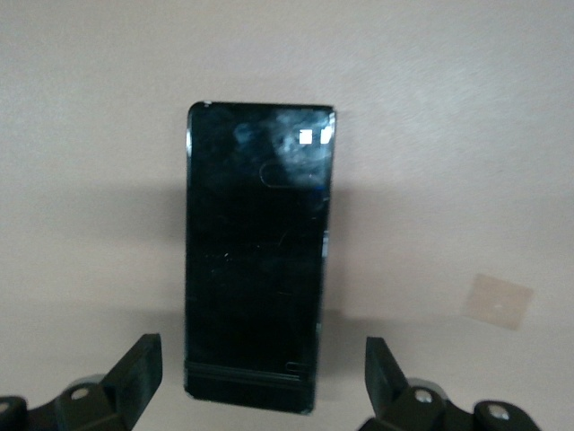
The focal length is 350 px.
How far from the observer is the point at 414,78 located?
0.167 metres

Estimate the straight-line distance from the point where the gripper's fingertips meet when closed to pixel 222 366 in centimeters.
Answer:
2.5

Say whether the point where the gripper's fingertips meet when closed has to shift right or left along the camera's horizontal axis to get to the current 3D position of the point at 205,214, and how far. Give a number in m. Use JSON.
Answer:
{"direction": "left", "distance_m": 0.027}

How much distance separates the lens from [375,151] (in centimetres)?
17.4

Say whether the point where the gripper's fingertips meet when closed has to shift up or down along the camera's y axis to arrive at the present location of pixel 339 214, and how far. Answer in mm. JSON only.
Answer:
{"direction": "up", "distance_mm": 61}

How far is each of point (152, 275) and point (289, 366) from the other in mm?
92

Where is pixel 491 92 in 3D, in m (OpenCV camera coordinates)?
(0.097, -0.059, 0.165)

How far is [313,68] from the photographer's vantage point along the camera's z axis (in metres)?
0.171

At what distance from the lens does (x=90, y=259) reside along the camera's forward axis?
199 mm

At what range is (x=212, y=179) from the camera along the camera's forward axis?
155mm

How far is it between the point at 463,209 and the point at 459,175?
0.68 inches

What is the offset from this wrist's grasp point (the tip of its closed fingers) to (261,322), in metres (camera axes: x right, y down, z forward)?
(-0.002, -0.011, -0.003)

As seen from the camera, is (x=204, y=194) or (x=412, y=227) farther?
(x=412, y=227)

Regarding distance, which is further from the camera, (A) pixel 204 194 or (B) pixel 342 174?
(B) pixel 342 174

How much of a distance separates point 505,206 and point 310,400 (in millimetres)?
134

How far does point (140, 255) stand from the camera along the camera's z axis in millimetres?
195

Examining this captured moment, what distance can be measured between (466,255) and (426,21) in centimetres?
11.6

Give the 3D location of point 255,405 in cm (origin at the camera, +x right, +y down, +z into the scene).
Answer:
(-1.7, 9.1, 16.7)

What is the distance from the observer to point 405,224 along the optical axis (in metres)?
0.178

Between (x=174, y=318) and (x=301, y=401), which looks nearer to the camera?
(x=301, y=401)

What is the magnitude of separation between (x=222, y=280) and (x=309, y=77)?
10.7 cm

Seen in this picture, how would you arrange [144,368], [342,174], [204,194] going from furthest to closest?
[342,174]
[204,194]
[144,368]

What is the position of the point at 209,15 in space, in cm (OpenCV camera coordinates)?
(-4.0, -10.0, 17.2)

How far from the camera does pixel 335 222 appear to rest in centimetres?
18.2

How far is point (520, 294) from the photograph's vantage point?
0.178 meters

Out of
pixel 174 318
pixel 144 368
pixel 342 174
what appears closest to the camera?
pixel 144 368

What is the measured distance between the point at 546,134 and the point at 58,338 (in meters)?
0.290
